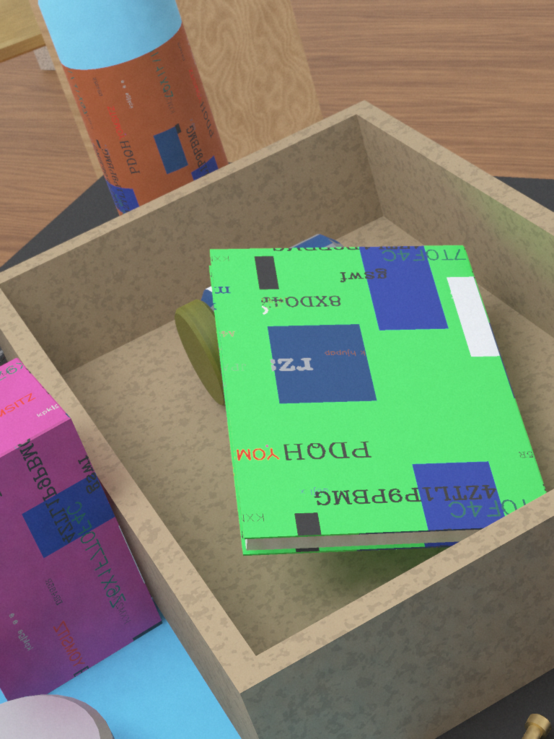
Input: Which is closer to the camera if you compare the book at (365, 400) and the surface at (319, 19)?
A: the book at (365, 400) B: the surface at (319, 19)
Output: A
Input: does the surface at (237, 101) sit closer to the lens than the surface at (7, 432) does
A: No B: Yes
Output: A
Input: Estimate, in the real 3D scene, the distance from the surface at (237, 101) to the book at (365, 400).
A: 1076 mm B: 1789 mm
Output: B
